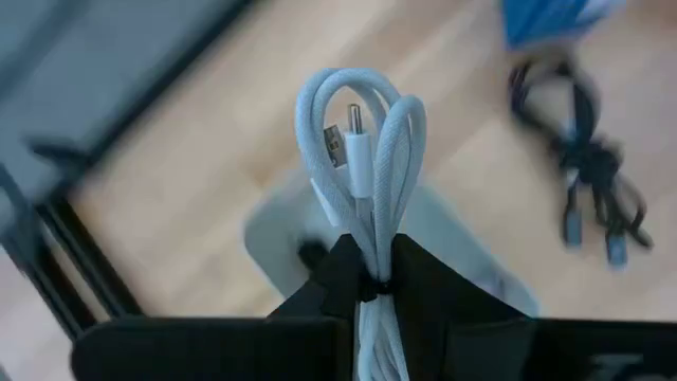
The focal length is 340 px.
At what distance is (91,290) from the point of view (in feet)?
1.240

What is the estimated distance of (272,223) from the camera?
31.2 cm

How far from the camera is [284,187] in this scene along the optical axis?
289mm

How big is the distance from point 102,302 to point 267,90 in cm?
29.2

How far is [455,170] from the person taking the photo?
1.047 feet

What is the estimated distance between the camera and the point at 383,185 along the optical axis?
9.4 cm

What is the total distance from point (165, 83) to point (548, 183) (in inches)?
15.53

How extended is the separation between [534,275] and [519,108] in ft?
0.485

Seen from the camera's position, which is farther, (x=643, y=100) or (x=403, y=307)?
(x=643, y=100)

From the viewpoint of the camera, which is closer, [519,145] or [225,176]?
[519,145]

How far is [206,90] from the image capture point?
36.7 centimetres

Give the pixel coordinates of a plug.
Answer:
(357, 122)

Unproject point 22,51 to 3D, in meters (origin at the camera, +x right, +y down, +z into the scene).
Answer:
(-0.388, -0.174, 0.414)

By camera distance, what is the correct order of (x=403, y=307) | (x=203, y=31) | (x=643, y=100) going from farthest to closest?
(x=203, y=31)
(x=643, y=100)
(x=403, y=307)

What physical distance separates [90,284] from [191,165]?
175 mm

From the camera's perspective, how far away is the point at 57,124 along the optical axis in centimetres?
39.5

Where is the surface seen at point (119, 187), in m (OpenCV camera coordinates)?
(-0.251, -0.007, 0.384)

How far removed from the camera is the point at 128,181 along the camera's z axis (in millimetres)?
382
